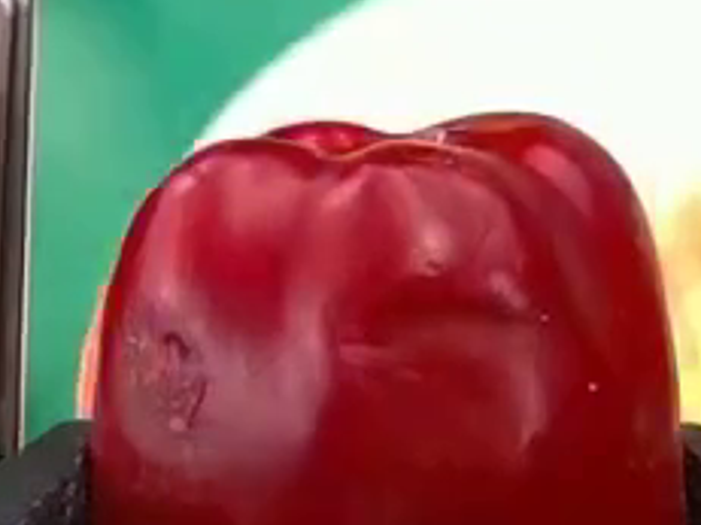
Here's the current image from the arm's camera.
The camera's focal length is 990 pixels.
> For this image, determine the depth of pixel (62, 274).
About 19.2 inches from the camera.
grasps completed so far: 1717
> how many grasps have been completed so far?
1717 grasps
> Measure pixel (547, 347) to pixel (7, 471), straight line.
Around 1.9 inches.
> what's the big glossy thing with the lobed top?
a red bell pepper
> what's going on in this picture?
a close-up of a shiny red bell pepper between dark gripper fingers, with a green surface and a bright white rounded shape behind it.
> Tell me how far into the scene the point @ (514, 25) sits, measured from the camera.
I'd estimate 18.5 inches.
> distance from camera to pixel (647, 286)?
Looks like 3.7 inches.
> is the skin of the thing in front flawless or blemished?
blemished, with a scarred patch
